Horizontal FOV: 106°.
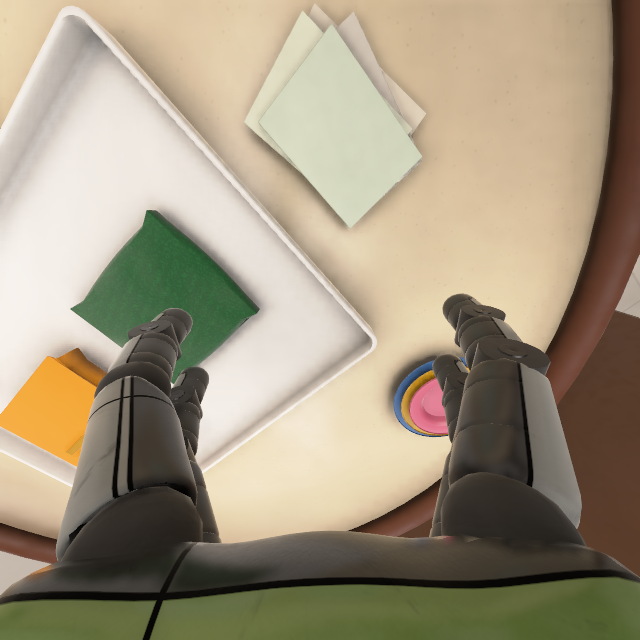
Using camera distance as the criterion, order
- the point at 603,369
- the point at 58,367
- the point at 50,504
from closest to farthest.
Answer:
the point at 58,367
the point at 50,504
the point at 603,369

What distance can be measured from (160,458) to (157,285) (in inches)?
9.26

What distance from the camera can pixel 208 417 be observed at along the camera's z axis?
1.050ft

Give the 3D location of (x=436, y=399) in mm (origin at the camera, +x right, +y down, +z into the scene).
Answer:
(144, 98, 298)

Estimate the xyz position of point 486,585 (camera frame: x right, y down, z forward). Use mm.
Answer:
(18, 28, 26)

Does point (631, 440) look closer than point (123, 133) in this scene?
No

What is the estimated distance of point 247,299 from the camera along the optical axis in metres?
0.246

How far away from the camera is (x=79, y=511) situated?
0.124ft

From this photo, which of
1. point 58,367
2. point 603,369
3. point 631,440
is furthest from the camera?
point 603,369

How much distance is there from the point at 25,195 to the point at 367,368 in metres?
0.375

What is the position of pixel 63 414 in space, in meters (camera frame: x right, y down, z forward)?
(-0.298, 0.110, 0.280)

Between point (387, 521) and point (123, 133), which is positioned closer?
point (123, 133)

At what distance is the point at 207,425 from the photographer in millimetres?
326

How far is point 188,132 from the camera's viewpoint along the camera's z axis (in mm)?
181

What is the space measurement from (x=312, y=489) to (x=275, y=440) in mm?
120

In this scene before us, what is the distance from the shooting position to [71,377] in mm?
260

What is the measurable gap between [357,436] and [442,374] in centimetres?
25.3

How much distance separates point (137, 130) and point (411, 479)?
20.97 inches

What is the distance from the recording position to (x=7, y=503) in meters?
0.396

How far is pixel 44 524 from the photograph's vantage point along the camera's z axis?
0.419 metres

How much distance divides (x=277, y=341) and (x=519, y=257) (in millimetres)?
269

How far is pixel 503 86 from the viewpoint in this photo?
0.635 ft

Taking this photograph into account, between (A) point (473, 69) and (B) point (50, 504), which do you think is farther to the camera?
(B) point (50, 504)
